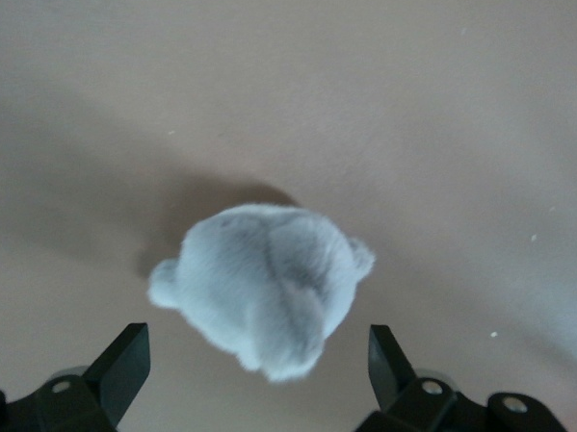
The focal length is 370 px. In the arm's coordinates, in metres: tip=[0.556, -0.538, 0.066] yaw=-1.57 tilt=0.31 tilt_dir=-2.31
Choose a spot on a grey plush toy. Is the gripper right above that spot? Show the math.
Grey plush toy: pixel (265, 289)
Where the gripper would land: (258, 346)
Gap right in the picture ≈ 0.003 m
Gap up in the picture ≈ 0.029 m
Picture right, in the arm's axes = (cos(yaw), sin(yaw)) = (cos(-1.57), sin(-1.57)) = (0.001, -1.000)
Picture up, in the arm's axes = (-sin(yaw), cos(yaw)) = (1.000, 0.001)
Move = gap right × picture right + gap up × picture up = 0.003 × (0.001, -1.000) + 0.029 × (1.000, 0.001) = (0.029, -0.003) m
Goal = tip + move = (0.556, -0.538) + (0.029, -0.003) = (0.585, -0.541) m
Length of the move = √(0.029² + (-0.003)²) = 0.029 m
Lined up (within 0.02 m)? 0.029 ≥ 0.02, so no
